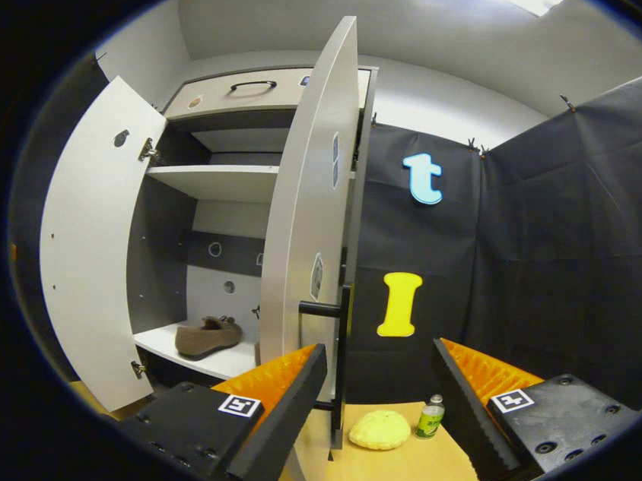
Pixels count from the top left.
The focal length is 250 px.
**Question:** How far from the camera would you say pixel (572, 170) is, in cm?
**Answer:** 46.7 cm or so.

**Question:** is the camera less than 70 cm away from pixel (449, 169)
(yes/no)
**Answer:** no

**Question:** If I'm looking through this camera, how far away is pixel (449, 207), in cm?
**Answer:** Close to 107.4 cm.

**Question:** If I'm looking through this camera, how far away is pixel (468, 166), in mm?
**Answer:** Its depth is about 1091 mm.

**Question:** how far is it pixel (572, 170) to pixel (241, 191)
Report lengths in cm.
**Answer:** 110.0 cm

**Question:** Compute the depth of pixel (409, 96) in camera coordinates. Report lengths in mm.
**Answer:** I'd say 1321 mm.

